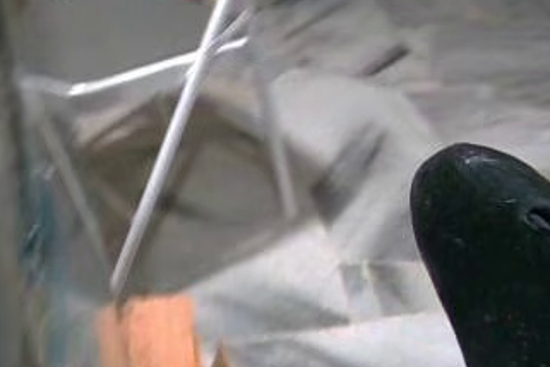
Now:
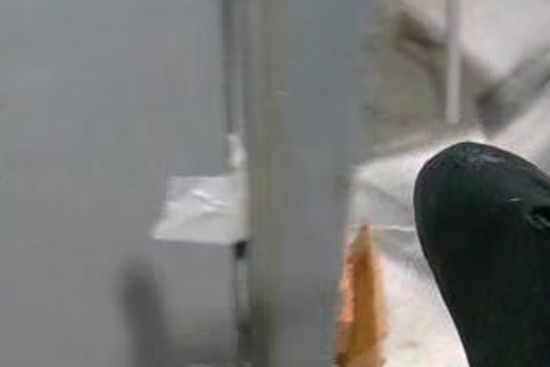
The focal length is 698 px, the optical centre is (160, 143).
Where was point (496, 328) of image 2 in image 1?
on the gripper
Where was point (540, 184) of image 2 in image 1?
on the gripper
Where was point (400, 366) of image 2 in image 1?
out of view
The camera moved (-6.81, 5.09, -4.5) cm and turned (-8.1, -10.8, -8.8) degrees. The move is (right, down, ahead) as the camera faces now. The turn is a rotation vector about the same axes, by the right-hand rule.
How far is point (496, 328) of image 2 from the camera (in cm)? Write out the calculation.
Same point in image 1: it moves with the camera, so can't triangulate
Estimated depth ≈ 8.2 cm
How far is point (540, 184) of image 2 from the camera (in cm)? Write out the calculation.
Same point in image 1: it moves with the camera, so can't triangulate
Estimated depth ≈ 8.2 cm
